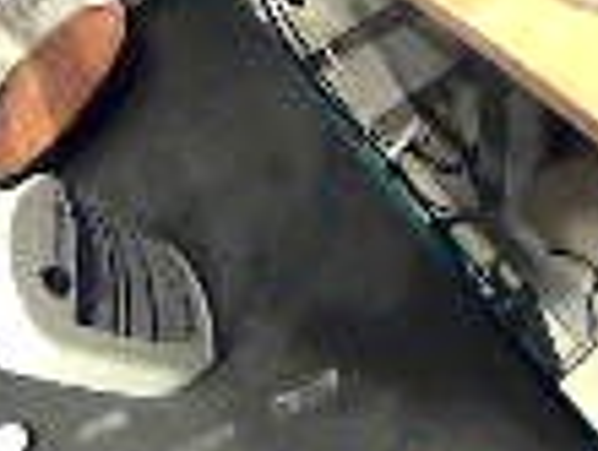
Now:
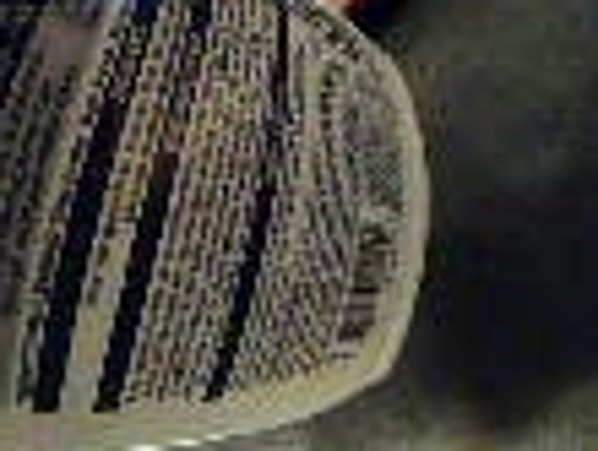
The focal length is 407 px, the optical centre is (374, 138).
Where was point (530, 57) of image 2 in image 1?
[147, 162]
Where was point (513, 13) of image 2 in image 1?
[151, 132]
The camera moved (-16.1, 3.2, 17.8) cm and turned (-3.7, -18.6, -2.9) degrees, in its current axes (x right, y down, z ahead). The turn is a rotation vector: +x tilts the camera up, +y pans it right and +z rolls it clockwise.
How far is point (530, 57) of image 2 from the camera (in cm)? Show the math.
Same point in image 1: (147, 162)
Lens distortion: too large to triangulate
Depth ≈ 19.5 cm
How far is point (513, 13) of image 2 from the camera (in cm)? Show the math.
Same point in image 1: (151, 132)
Lens distortion: too large to triangulate
Depth ≈ 21.6 cm
